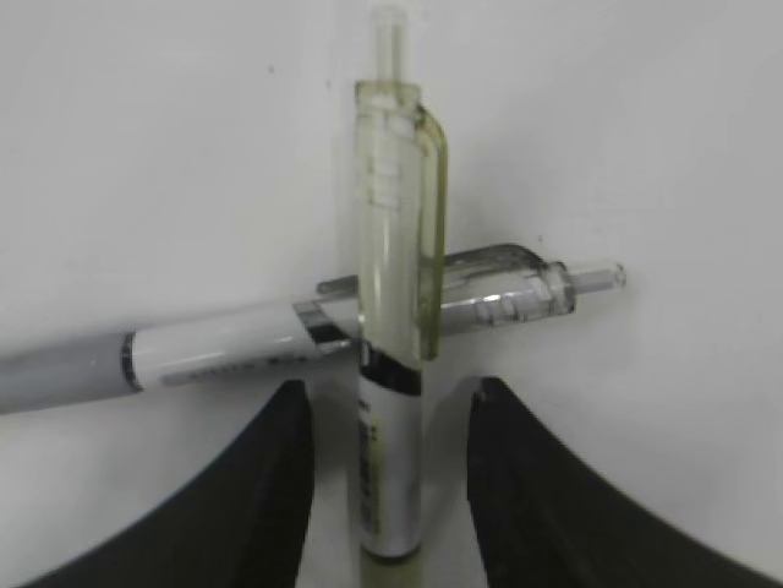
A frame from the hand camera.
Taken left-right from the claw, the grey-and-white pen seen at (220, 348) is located 31 mm to the left.
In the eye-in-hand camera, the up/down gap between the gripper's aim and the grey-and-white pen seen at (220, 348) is 14 mm up.
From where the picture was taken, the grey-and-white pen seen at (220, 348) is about 112 mm away.
